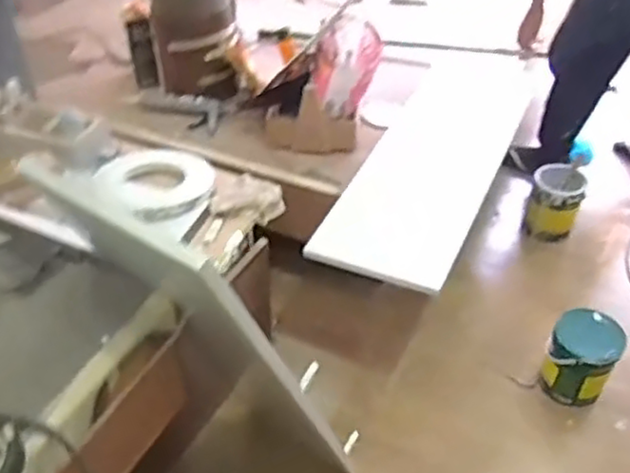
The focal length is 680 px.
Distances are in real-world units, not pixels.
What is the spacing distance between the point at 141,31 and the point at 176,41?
23.7 cm

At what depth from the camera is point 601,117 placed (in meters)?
2.685

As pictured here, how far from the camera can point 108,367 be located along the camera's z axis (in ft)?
3.014

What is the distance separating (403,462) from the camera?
1.746 metres

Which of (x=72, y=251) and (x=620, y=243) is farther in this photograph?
(x=620, y=243)

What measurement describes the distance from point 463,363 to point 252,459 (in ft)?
2.181

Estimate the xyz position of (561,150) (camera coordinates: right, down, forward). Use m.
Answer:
(0.887, -0.302, 2.557)

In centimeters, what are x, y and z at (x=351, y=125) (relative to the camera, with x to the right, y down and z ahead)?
(10.4, -32.2, 207.0)

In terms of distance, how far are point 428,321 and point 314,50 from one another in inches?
36.63

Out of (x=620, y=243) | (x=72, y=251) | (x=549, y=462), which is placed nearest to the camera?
(x=72, y=251)

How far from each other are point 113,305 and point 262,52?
148.8 centimetres

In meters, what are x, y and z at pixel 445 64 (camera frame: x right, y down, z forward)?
(0.424, -0.558, 2.335)

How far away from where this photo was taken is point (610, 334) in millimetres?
1787

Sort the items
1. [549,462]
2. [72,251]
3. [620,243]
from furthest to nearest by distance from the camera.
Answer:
[620,243]
[549,462]
[72,251]

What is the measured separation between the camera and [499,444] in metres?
1.793

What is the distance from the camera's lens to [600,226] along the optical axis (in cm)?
234.9

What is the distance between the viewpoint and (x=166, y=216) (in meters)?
1.499

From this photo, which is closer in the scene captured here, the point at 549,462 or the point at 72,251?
the point at 72,251

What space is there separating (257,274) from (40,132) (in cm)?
65.5

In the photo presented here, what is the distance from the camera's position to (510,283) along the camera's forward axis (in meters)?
2.070

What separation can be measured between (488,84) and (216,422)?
1442 millimetres

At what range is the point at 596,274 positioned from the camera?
2133 millimetres
